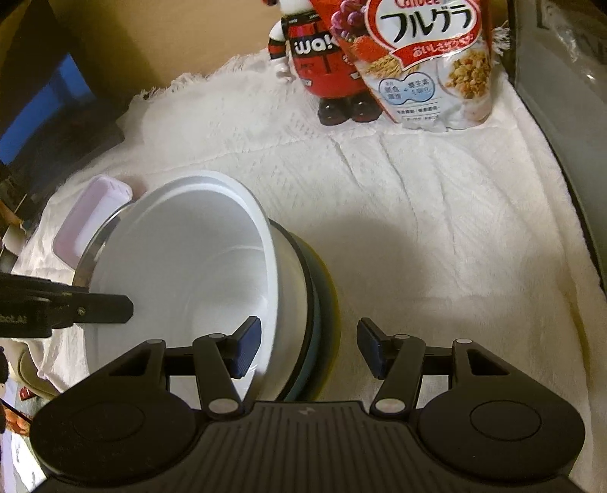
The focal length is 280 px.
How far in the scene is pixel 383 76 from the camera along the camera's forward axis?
24.4cm

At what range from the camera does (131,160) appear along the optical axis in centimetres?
46.6

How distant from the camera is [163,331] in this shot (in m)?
0.15

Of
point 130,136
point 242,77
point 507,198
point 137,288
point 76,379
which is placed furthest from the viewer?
point 130,136

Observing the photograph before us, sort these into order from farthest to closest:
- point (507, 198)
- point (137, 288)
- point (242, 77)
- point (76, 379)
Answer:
point (242, 77), point (76, 379), point (507, 198), point (137, 288)

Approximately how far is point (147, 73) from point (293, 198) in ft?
1.50

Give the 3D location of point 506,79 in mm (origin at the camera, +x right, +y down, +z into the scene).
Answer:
(259, -226, 246)

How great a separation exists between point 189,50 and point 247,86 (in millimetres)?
152

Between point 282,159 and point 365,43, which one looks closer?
point 365,43

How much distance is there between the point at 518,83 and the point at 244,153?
1.259 ft

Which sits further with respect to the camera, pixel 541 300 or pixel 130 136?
pixel 130 136

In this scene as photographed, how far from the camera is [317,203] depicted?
0.930 feet

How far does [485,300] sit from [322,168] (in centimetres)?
21.7

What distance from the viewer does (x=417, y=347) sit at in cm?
8.4

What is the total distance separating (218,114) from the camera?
1.330ft

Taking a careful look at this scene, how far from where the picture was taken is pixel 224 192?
0.12 m

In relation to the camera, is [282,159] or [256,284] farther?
[282,159]

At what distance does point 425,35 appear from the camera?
205 mm

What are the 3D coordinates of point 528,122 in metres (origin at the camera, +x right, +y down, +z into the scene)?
(0.230, -0.136, 0.203)

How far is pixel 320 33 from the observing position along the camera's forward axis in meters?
0.23

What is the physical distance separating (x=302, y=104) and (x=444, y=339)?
0.37 metres

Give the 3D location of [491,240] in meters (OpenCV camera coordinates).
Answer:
(0.152, -0.011, 0.199)

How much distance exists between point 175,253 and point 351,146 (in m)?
0.24
